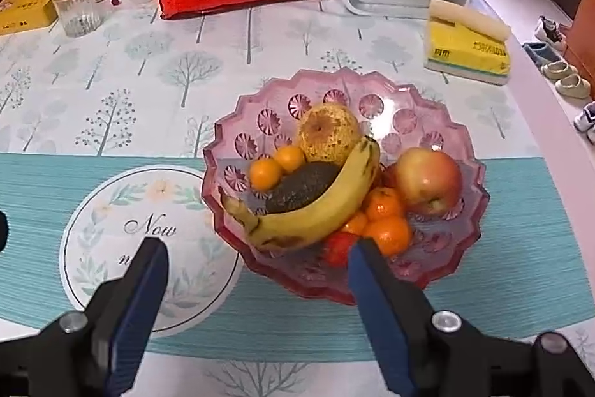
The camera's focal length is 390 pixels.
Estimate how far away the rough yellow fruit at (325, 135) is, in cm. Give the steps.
Real span ~ 6.8 cm
Endpoints: (307, 160), (347, 107)
Apparent span = sqrt((347 - 307)**2 + (160 - 107)**2) = 66 px
Distance = focal length * real span / apparent span = 390 * 6.8 / 66 = 40.2 cm
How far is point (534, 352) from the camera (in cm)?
6.2
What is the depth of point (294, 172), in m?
0.381
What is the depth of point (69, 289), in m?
0.350
